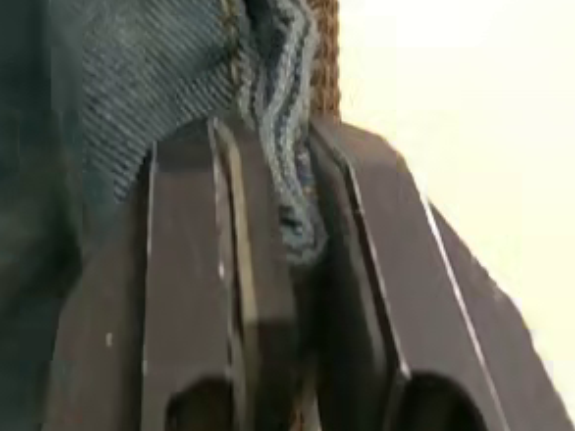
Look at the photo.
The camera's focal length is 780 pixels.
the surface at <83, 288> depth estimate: 2.6 in
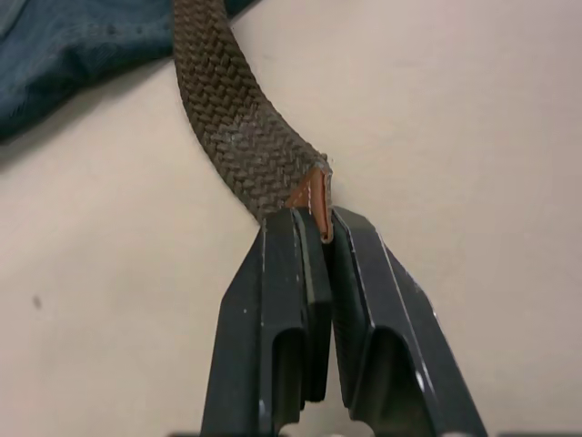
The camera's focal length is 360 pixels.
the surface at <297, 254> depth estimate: 2.7 in
